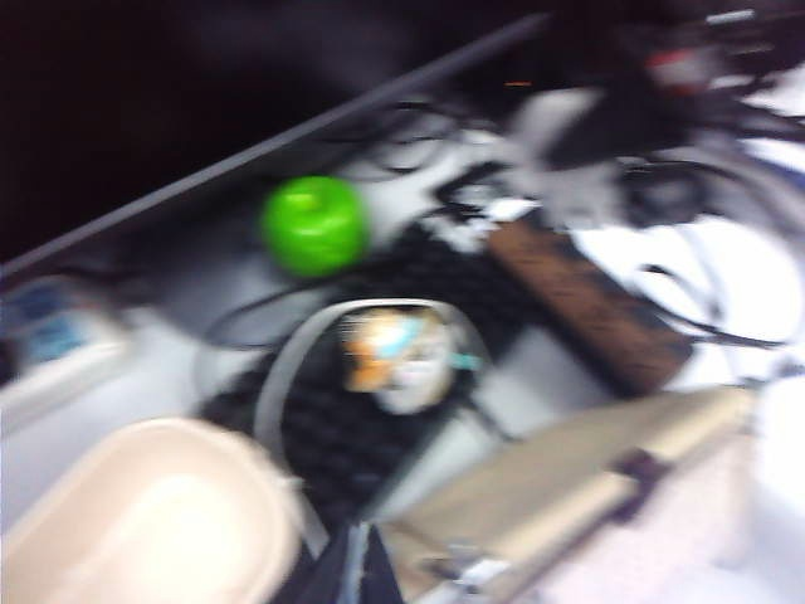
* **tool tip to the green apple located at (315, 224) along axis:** 13.5 in
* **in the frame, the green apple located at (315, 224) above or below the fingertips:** Above
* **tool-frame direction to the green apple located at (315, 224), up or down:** Down
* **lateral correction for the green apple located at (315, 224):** Left
